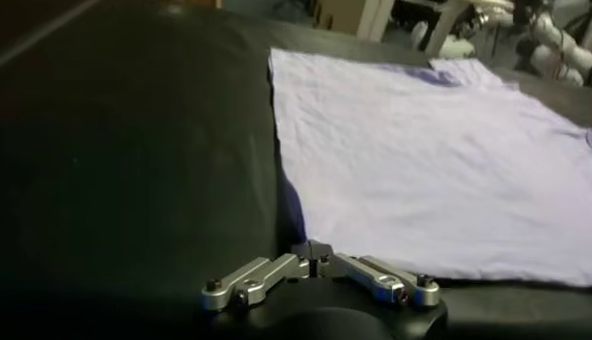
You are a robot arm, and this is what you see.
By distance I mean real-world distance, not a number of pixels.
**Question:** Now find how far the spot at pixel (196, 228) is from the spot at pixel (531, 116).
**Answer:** Looks like 605 millimetres.

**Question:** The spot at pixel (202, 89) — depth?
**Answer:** About 410 millimetres.

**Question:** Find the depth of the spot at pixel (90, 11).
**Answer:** The camera is 503 millimetres from the spot at pixel (90, 11).

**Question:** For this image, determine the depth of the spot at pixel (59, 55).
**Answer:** Close to 399 millimetres.

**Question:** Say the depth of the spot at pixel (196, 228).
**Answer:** It's 261 millimetres away.

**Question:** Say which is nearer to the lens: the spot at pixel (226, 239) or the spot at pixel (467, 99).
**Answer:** the spot at pixel (226, 239)

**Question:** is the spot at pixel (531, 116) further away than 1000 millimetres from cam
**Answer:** no

